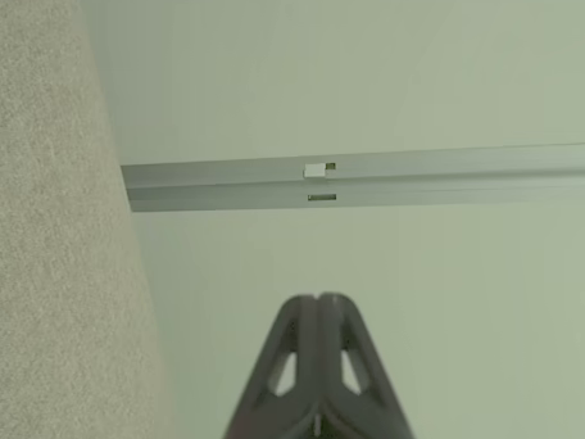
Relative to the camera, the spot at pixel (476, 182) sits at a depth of 68.0 cm.
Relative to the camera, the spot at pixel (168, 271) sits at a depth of 77.2 cm.
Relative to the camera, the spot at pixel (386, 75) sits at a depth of 63.5 cm.
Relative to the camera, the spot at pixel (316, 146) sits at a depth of 68.9 cm.
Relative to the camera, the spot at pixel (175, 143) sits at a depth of 70.4 cm.
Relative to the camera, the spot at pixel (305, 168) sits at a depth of 70.5 cm.
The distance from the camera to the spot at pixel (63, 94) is 31.7 cm.
